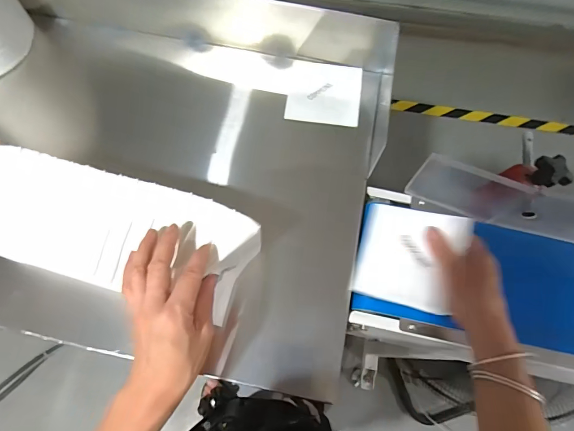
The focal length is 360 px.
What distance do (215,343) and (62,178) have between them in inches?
11.73

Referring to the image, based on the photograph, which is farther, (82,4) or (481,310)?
(82,4)

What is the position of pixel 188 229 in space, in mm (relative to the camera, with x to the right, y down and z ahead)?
(-104, 14, 378)

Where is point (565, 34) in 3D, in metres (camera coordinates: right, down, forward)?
(1.316, -0.856, 1.697)

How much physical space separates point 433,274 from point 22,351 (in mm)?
1768

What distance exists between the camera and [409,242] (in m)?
0.45

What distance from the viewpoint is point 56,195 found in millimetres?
393

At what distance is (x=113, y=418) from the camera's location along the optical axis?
11.97 inches

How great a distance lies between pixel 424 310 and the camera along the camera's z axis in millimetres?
439

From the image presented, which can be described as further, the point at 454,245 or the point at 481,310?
the point at 454,245

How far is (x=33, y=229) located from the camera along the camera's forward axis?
38.8 centimetres

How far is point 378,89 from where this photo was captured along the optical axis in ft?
1.91

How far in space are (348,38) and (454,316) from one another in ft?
1.44

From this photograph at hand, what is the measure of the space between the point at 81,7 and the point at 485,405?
32.70 inches

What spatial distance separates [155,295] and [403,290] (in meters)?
0.30

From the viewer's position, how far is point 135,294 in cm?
32.0

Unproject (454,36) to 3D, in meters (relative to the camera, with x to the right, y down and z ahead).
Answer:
(0.871, -0.931, 1.865)

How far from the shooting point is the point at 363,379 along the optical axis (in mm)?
1157

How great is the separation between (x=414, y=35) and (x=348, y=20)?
1.60 m

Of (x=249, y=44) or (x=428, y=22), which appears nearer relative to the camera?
(x=249, y=44)

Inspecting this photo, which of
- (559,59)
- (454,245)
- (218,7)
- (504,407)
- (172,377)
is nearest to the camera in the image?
(172,377)

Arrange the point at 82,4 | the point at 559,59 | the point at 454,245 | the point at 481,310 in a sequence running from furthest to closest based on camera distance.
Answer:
the point at 559,59 > the point at 82,4 > the point at 454,245 > the point at 481,310

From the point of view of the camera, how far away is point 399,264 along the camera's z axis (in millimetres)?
458
